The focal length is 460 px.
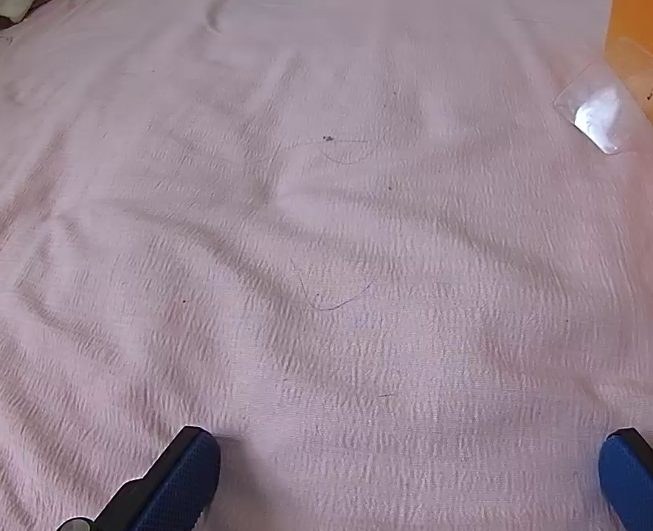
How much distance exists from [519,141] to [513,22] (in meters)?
0.155

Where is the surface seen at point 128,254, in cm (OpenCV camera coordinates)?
(-7.2, -0.5, 15.2)

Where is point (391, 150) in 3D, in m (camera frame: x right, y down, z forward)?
(0.024, -0.045, 0.170)

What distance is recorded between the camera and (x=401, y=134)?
177mm

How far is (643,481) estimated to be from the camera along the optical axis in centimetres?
6.5

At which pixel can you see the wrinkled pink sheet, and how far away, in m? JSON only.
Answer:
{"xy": [336, 250], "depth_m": 0.140}

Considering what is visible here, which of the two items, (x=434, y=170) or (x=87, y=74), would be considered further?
(x=87, y=74)

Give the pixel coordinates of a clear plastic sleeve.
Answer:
(601, 114)

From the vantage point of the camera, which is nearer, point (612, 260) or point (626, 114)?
point (612, 260)

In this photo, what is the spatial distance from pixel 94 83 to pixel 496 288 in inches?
11.12

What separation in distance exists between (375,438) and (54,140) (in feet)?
0.762

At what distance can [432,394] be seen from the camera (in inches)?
4.19

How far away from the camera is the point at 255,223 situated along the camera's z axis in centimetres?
15.3

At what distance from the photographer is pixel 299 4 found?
0.311 m

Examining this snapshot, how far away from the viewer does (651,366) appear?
3.90 inches

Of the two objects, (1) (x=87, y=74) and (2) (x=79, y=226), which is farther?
(1) (x=87, y=74)

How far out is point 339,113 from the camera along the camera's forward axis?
0.631 feet

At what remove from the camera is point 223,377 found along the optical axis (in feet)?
0.387

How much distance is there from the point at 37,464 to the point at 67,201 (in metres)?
0.115
